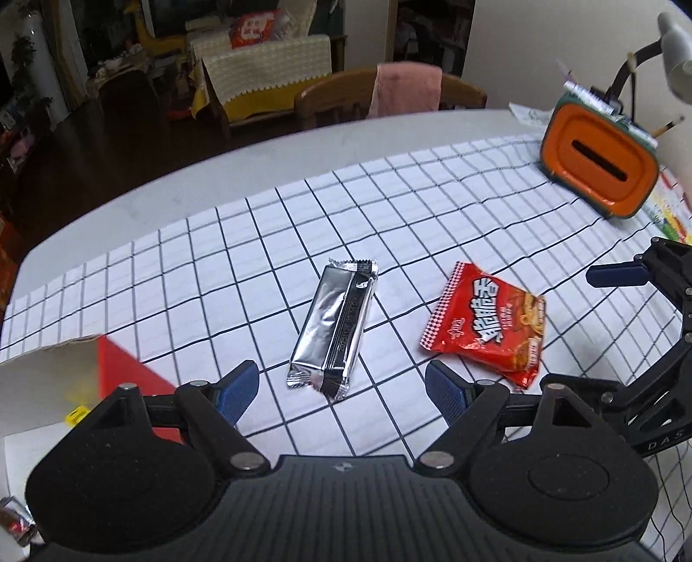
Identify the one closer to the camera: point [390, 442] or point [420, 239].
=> point [390, 442]
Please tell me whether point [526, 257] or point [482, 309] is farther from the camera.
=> point [526, 257]
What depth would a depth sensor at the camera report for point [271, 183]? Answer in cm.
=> 38.1
